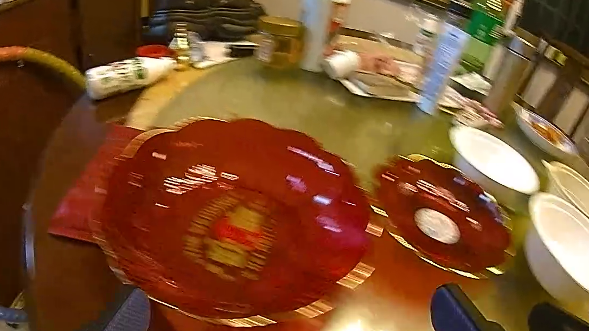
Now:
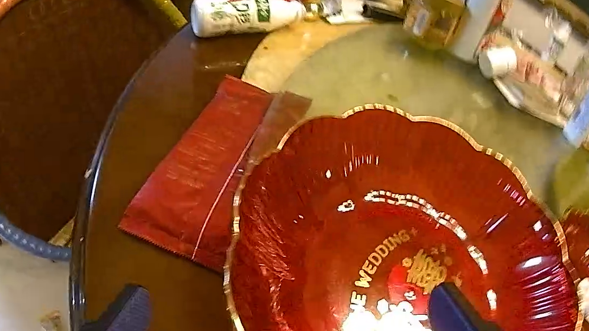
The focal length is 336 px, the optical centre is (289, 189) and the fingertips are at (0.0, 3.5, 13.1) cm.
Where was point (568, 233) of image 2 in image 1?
[401, 176]
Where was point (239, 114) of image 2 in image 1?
[122, 149]
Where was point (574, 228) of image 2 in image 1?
[411, 172]
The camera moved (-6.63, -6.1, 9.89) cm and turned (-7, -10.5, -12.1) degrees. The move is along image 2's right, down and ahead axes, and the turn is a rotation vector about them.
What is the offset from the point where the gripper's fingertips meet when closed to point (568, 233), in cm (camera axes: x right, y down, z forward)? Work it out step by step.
Same point in image 1: (401, 176)
Lens distortion: too large to triangulate
Depth ≈ 20.0 cm
Right of the camera ≈ 22.6 cm
Down from the camera ≈ 3.6 cm
Offset = (right, down, depth) - fingertips = (22.6, 3.6, 20.0) - (0.0, 3.5, 13.1) = (22.6, 0.1, 6.9) cm
Between the fingers? no
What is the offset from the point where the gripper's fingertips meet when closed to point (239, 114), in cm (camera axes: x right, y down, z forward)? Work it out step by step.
Same point in image 1: (122, 149)
Lens distortion: too large to triangulate
Depth ≈ 26.8 cm
Right of the camera ≈ -4.1 cm
Down from the camera ≈ -6.1 cm
Offset = (right, down, depth) - fingertips = (-4.1, -6.1, 26.8) - (0.0, 3.5, 13.1) = (-4.1, -9.6, 13.7) cm
Between the fingers? no
